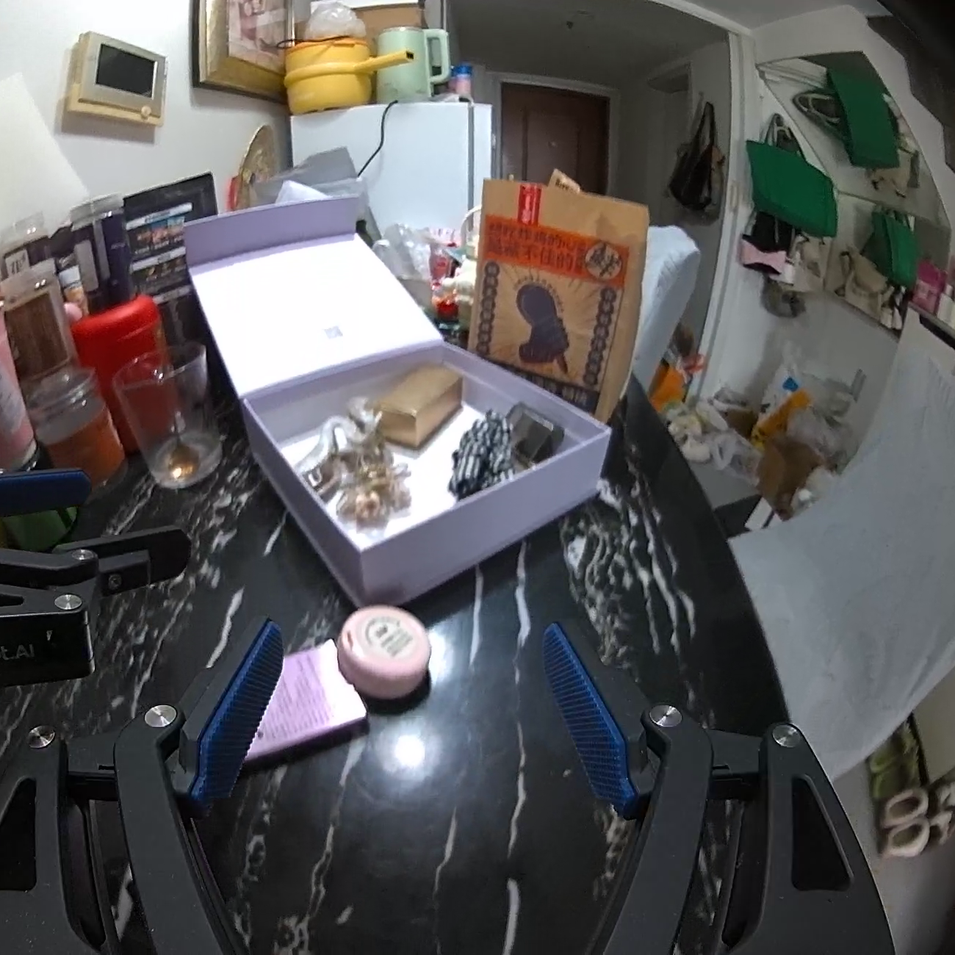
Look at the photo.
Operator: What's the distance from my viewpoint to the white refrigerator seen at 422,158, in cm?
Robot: 86.6 cm
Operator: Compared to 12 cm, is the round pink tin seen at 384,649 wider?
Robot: no
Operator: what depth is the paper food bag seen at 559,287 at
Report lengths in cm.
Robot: 35.8 cm
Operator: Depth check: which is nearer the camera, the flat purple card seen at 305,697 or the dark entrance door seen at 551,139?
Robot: the flat purple card
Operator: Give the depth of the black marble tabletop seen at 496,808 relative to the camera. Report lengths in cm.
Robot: 17.7 cm
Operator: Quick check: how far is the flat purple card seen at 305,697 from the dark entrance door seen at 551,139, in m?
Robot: 4.096 m
